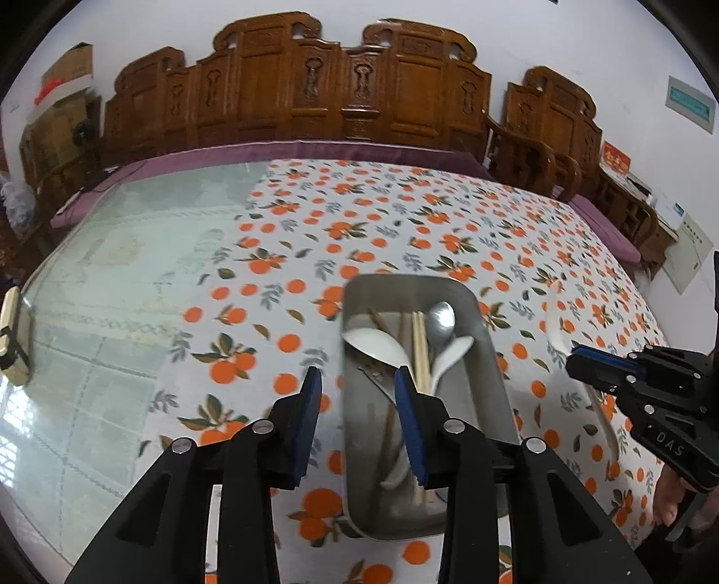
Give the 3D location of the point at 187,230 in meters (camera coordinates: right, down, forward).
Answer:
(-0.276, -0.122, 0.371)

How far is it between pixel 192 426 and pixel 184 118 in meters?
1.46

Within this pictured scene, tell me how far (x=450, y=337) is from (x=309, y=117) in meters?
1.17

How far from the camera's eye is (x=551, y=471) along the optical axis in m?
0.05

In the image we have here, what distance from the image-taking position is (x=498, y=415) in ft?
0.60

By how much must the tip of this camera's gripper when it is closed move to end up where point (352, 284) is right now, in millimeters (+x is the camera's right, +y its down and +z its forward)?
(-5, -54, 111)

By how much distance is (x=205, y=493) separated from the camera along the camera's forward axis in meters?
0.05

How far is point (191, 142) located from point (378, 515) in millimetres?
1532

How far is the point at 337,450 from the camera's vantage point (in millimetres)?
194

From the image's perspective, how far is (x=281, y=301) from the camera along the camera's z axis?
0.942ft

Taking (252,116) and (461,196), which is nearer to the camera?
(461,196)

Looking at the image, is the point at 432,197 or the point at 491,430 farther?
the point at 432,197

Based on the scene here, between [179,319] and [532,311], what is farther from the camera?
[532,311]

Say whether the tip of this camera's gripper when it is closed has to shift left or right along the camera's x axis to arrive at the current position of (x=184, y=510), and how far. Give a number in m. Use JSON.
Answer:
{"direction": "left", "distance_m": 0.039}

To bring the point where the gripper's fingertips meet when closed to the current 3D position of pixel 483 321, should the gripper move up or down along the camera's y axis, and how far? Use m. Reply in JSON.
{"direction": "up", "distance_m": 0.021}

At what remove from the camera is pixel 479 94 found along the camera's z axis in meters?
0.92

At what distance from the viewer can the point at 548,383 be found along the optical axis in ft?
0.79

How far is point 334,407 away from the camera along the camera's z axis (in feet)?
0.71

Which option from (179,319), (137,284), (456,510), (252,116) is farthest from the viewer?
(252,116)

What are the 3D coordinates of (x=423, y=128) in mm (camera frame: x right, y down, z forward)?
(289, -796, 1031)

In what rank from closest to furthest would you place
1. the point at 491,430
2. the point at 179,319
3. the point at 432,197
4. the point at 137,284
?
the point at 491,430
the point at 179,319
the point at 137,284
the point at 432,197

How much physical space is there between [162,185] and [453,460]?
0.73 meters

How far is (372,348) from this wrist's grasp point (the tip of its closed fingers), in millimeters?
80

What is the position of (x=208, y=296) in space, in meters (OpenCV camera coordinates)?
(-0.171, -0.010, 0.282)

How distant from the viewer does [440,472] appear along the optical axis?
63 mm

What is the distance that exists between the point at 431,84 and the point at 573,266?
1.05 meters

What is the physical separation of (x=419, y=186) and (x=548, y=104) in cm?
122.2
